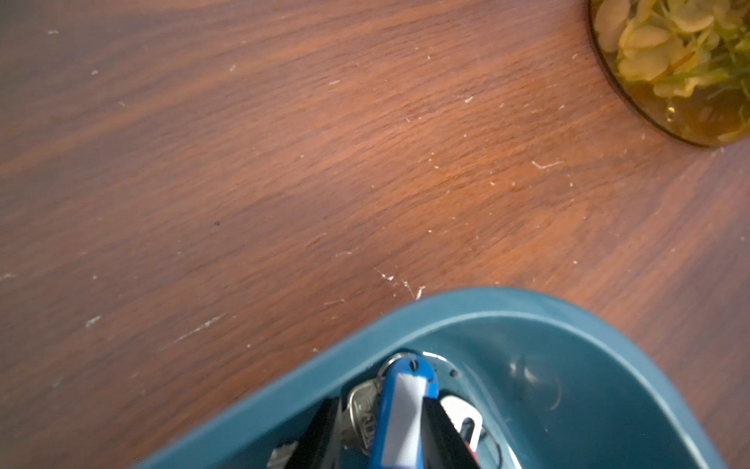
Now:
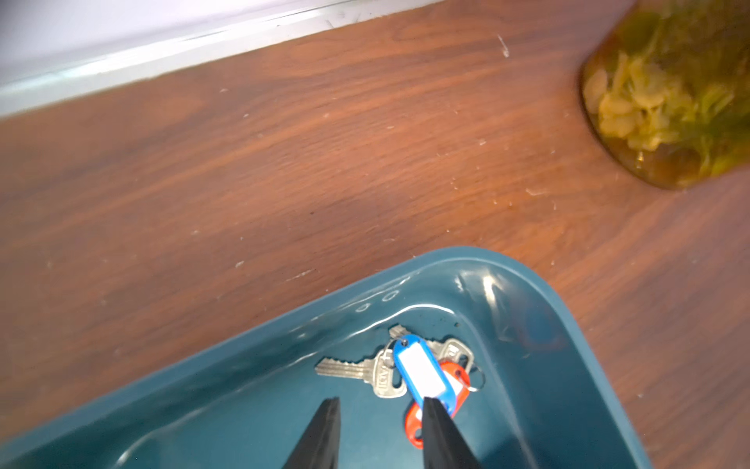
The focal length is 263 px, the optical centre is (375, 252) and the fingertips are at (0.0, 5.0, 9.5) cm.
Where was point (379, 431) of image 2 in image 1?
out of view
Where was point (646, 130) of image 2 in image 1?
[684, 68]
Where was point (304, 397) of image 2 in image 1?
out of view
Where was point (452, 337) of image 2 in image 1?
[448, 393]
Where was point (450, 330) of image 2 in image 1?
[445, 383]
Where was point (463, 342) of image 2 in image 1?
[465, 399]
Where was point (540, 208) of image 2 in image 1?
[552, 187]
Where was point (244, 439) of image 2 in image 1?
out of view
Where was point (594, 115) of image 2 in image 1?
[611, 53]
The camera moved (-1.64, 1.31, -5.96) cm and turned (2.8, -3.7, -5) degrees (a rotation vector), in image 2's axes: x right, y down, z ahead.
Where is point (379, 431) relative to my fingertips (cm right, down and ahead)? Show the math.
In image 1: out of view, so can't triangulate
Estimated depth: about 14.5 cm
Right of the camera: about 0.2 cm
Down from the camera: about 9.1 cm
From the fingertips = (right, down, depth) - fingertips = (0.2, 9.1, 14.5) - (0.0, 5.0, 9.5) = (0.2, 4.1, 5.0) cm
Between the fingers? no
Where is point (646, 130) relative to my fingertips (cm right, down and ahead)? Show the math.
In image 1: (684, 68)
Lens distortion: small
Corrected for the turn = (684, 68) rotated by (-2.8, 3.7, 5) degrees = (733, 101)
Shift in x = 733 - 646 = 87 px
Pixels from centre = 733 - 375 = 358 px
Depth = (focal length * move right - pixels from centre * move ahead) / shift = (263 * (-1.64) - 358 * (-5.96)) / 87 = (-431.32 - (-2133.68)) / 87 = 1702.36 / 87 = 19.6 cm
Right of the camera: about 20.2 cm
Down from the camera: about -8.5 cm
From the fingertips = (right, down, depth) - fingertips = (20.2, -8.5, 19.6) - (0.0, 5.0, 9.5) = (20.2, -13.5, 10.1) cm
Between the fingers? no
